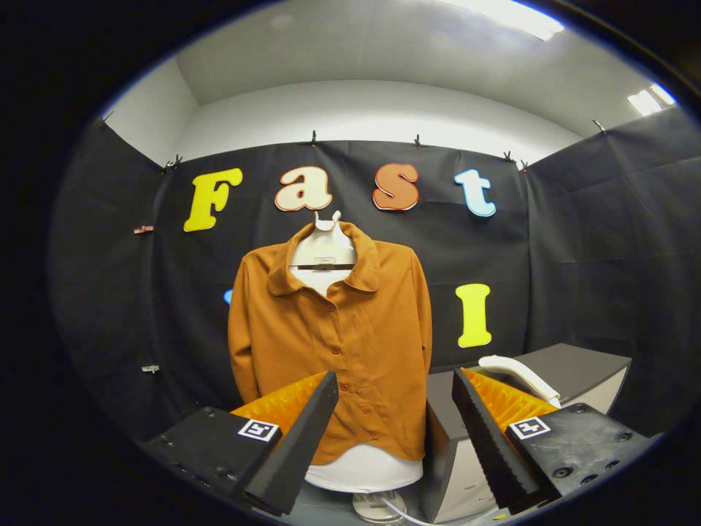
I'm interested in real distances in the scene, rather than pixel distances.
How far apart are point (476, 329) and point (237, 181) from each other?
1.31 metres

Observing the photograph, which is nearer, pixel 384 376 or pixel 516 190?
pixel 384 376

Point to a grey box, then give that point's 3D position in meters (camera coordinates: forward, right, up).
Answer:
[567, 372], at (0.321, 0.488, -0.297)

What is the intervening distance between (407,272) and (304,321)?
240 millimetres

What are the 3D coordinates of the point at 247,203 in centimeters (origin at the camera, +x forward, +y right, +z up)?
(94.2, -45.3, 29.2)

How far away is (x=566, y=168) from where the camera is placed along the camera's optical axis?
744 millimetres

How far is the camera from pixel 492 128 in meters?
1.16

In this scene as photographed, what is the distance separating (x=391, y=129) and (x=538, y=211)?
3.087 feet

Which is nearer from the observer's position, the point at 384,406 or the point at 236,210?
the point at 384,406

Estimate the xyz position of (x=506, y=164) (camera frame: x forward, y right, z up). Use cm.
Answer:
(104.8, 85.3, 67.3)

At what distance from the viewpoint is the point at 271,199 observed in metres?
0.95

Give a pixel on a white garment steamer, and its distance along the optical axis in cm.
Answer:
(519, 376), 36.0 cm

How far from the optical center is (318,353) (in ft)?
1.44

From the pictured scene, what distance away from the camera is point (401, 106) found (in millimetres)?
1164

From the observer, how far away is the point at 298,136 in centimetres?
107.0

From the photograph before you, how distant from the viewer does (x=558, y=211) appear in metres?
0.83

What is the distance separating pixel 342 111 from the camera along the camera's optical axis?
1134 millimetres

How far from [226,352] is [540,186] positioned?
1.79 m

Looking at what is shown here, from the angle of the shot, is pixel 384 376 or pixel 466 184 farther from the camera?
pixel 466 184

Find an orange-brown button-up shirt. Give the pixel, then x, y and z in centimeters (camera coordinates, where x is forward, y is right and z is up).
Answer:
(333, 344), at (43.9, -3.8, -17.9)

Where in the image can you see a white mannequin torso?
(364,467)
